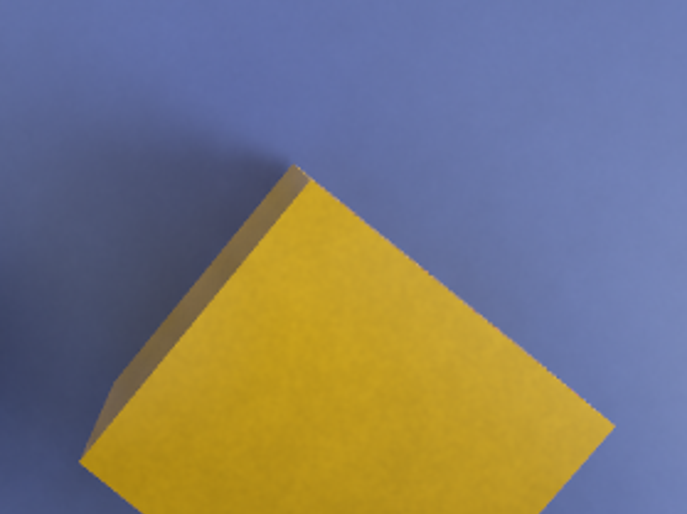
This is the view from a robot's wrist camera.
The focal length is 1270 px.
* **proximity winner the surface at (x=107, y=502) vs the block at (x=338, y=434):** block at (x=338, y=434)
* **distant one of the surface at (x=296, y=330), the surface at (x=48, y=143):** surface at (x=48, y=143)
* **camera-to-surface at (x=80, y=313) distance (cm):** 13.6
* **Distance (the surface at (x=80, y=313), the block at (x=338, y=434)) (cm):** 4.1
